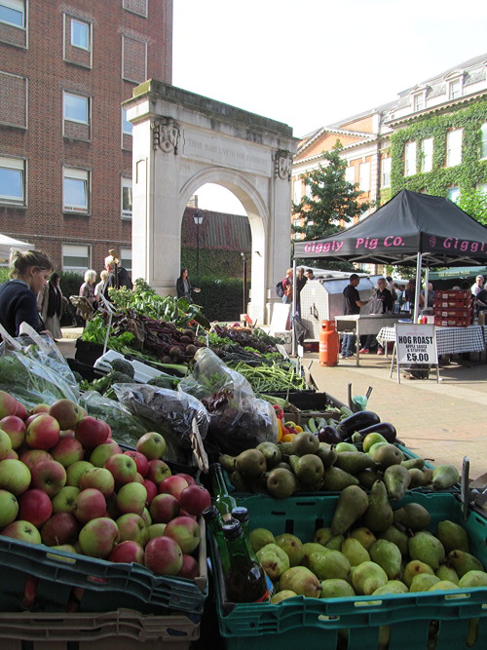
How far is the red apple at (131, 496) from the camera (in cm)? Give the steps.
Endpoints: (134, 481), (134, 513)
True size ≈ 13.0 cm
Size in pixels = 513 − 481 = 32 px
Focal length ≈ 510 px
Distance = focal length × true size / size in pixels = 510 × 13.0 / 32 = 207.2 cm
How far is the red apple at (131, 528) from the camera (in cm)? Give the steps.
Endpoints: (118, 518), (143, 547)
True size ≈ 14.8 cm
Size in pixels = √((143 − 118)² + (547 − 518)²) = 38 px
Distance = focal length × true size / size in pixels = 510 × 14.8 / 38 = 198.6 cm
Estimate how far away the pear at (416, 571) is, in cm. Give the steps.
Endpoints: (404, 581), (431, 568)
True size ≈ 13.4 cm
Size in pixels = √((431 − 404)² + (581 − 568)²) = 30 px
Distance = focal length × true size / size in pixels = 510 × 13.4 / 30 = 227.8 cm
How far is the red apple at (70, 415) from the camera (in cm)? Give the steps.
Endpoints: (52, 404), (76, 426)
True size ≈ 14.1 cm
Size in pixels = √((76 − 52)² + (426 − 404)²) = 33 px
Distance = focal length × true size / size in pixels = 510 × 14.1 / 33 = 217.9 cm
